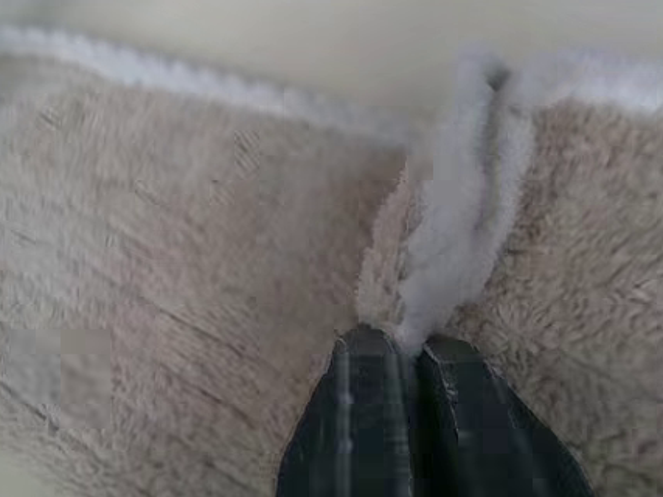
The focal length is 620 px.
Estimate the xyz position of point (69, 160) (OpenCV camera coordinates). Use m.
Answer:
(-0.071, -0.024, 0.170)

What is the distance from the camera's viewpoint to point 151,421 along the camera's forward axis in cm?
12.4

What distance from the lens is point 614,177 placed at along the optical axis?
10.5 centimetres

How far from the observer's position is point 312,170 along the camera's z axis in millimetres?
137

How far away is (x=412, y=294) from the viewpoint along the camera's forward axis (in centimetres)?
9.3

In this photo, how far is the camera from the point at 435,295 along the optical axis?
93 mm

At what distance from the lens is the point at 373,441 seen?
0.064 metres

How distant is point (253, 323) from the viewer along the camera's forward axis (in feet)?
0.408

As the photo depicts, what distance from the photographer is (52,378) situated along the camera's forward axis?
0.140 metres

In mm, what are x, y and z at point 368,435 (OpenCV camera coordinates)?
(4, 20, 65)

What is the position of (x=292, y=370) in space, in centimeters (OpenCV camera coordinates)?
(-0.7, 2.3, 11.7)

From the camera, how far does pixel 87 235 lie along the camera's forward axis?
154 millimetres

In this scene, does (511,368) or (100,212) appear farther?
(100,212)

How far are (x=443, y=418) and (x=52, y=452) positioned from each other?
10.0 cm

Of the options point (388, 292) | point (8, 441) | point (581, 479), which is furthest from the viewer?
point (8, 441)

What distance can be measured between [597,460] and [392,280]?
0.041 m

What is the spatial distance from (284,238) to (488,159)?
0.049 meters

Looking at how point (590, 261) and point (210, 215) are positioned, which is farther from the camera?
point (210, 215)

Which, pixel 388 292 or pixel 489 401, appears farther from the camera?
pixel 388 292

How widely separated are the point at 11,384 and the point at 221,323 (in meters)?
0.058

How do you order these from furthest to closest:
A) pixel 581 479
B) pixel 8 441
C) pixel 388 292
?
pixel 8 441
pixel 388 292
pixel 581 479

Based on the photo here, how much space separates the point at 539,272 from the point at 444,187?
2.3 cm
